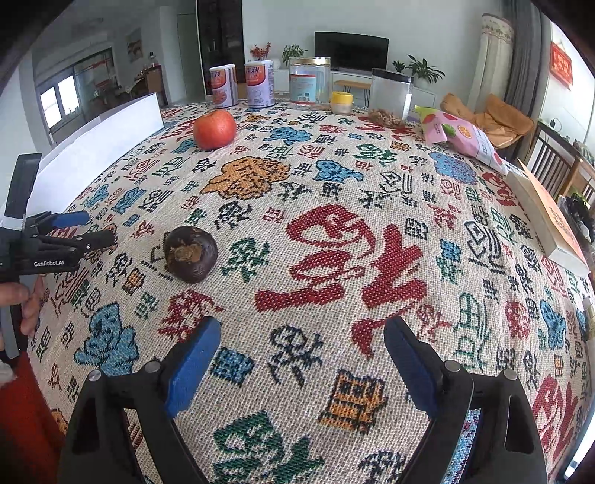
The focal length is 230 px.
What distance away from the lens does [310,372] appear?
0.119 m

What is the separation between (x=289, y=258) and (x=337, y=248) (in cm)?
3.8

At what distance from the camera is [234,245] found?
0.180m

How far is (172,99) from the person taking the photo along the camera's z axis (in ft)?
10.106

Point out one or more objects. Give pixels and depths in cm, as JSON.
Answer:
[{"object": "dark fruit", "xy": [190, 254], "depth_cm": 14.8}, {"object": "patterned tablecloth", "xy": [334, 209], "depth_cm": 20.6}]

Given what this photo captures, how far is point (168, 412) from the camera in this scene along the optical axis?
0.049 meters

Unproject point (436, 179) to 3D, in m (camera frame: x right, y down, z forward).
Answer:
(0.175, -0.099, 0.248)

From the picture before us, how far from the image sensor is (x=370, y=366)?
120mm

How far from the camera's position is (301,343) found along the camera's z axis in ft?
0.427

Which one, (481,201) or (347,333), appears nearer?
(347,333)

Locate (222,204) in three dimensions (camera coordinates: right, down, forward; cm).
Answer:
(-7.7, -5.2, 21.5)

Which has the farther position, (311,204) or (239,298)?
(311,204)

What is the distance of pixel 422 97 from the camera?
180.2 centimetres

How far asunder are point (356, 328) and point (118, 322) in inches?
6.95

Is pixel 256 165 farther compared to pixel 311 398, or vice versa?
pixel 256 165

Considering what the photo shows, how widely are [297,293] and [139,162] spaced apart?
0.368 metres

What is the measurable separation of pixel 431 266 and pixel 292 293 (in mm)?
113

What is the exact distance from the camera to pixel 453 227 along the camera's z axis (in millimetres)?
188
